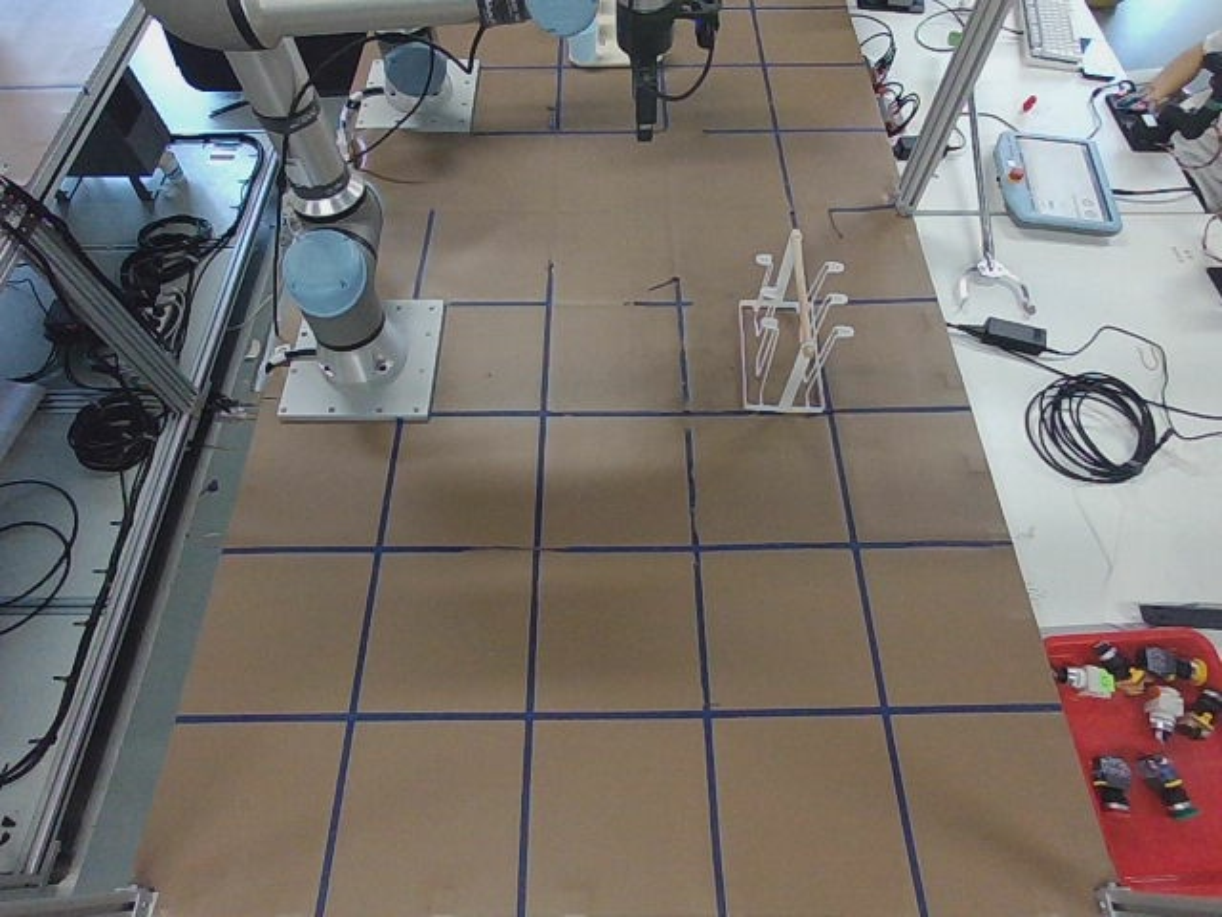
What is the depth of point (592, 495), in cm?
110.6
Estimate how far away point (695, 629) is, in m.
1.002
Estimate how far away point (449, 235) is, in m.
1.389
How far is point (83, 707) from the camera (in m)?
1.585
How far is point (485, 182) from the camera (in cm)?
146.3
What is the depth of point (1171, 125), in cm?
156.9
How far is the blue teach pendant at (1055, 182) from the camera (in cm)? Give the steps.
True size ≈ 23.9 cm
Opposite edges: (998, 177), (1112, 188)
Size in the image = √((1112 - 998)² + (188 - 177)²) = 115 px
Focal length ≈ 700 px
Distance from the camera = focal length × true size / size in the image = 700 × 23.9 / 115 = 145.5 cm
